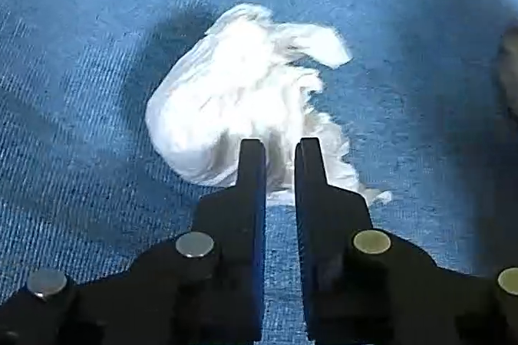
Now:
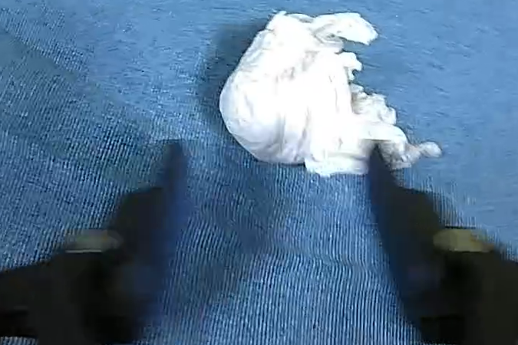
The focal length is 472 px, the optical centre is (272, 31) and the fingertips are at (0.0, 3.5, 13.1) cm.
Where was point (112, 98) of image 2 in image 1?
[9, 97]
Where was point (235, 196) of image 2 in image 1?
[152, 219]
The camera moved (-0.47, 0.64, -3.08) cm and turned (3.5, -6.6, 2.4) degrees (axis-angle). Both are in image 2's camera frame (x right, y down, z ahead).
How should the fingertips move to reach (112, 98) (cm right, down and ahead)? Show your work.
Same point in image 1: (9, 97)
Lens distortion: too large to triangulate
Depth by eye ~ 16.4 cm
Right of the camera ~ -5.8 cm
Down from the camera ~ 2.5 cm
Offset = (right, down, depth) - fingertips = (-5.8, 2.5, 16.4) - (0.0, 3.5, 13.1) = (-5.8, -1.0, 3.3) cm
Between the fingers? no
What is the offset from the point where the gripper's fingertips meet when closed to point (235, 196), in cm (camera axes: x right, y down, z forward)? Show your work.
Same point in image 1: (152, 219)
Lens distortion: too large to triangulate
Depth by eye ~ 15.4 cm
Right of the camera ~ -1.2 cm
Down from the camera ~ 5.7 cm
Offset = (right, down, depth) - fingertips = (-1.2, 5.7, 15.4) - (0.0, 3.5, 13.1) = (-1.2, 2.2, 2.3) cm
Between the fingers? no
